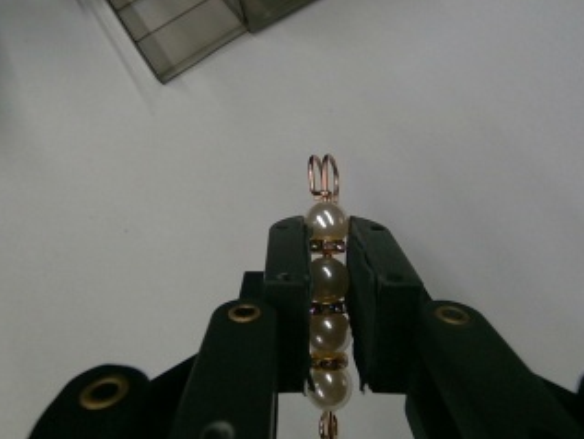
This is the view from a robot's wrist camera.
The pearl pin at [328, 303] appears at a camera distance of 3.4in.
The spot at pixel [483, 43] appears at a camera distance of 8.7in.
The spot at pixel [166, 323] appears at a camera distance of 7.2in.
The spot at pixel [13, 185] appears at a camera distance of 8.9in.
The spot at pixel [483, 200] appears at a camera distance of 7.3in.
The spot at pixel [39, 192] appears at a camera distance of 8.7in.
